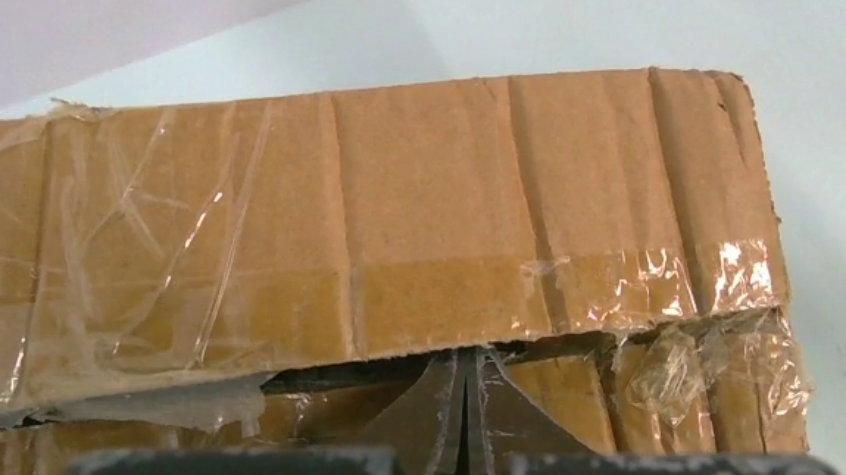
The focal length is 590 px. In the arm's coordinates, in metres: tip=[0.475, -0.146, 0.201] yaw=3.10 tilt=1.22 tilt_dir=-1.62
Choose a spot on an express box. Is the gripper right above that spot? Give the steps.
Express box: pixel (442, 188)
Going straight down, the gripper lands at: (459, 342)
Error right in the image ≈ -0.004 m
Error up in the image ≈ 0.028 m
Image right, in the arm's axes = (cos(yaw), sin(yaw)) = (cos(3.10), sin(3.10)) = (-0.999, 0.042)
Image up, in the arm's axes = (-sin(yaw), cos(yaw)) = (-0.042, -0.999)
Move = error right * image right + error up * image up = -0.004 * (-0.999, 0.042) + 0.028 * (-0.042, -0.999) = (0.003, -0.028) m
Target = tip + move = (0.475, -0.146) + (0.003, -0.028) = (0.478, -0.174) m
Length of the move = sqrt(0.003^2 + (-0.028)^2) = 0.028 m
Lined up (within 0.02 m)? 0.028 >= 0.02, so no
